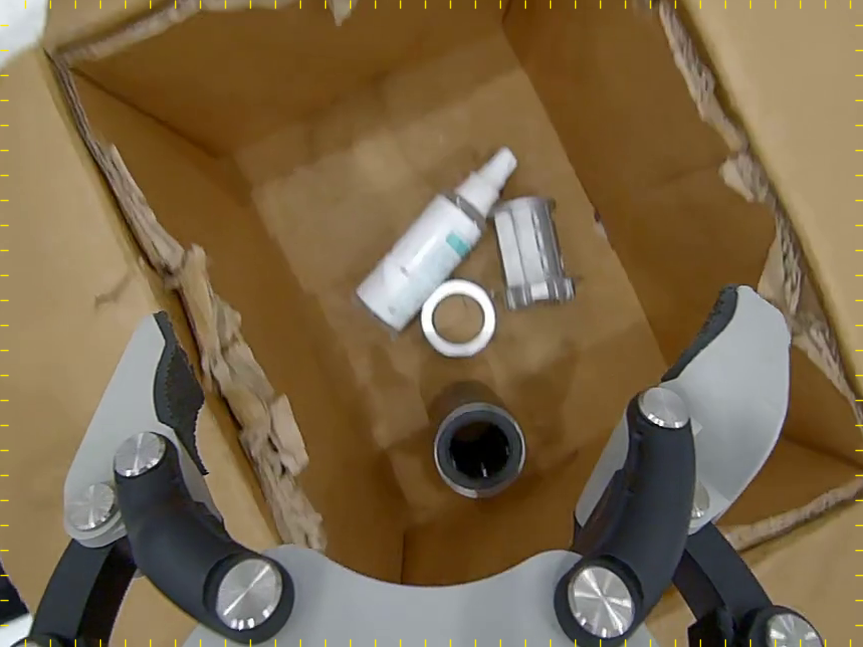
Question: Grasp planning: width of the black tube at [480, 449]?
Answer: roughly 5.1 cm

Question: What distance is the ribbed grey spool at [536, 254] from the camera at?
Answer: The depth is 29.7 cm.

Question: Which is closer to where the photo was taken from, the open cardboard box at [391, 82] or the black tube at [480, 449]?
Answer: The black tube is closer to the camera.

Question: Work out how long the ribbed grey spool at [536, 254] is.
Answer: It measures roughly 6.7 cm.

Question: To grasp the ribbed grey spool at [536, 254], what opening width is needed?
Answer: Something like 3.8 cm.

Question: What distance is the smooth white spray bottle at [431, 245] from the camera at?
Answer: 30.3 cm or so.

